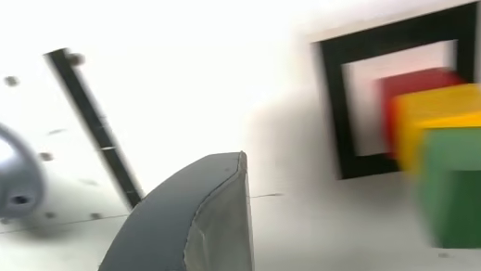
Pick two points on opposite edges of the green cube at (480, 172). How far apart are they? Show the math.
Real size ≈ 5.3 cm
Endpoints: (480, 127), (480, 248)
Size in pixels = 248 - 127 = 121 px
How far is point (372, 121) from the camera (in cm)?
25.6
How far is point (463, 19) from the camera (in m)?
0.213
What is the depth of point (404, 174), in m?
0.274
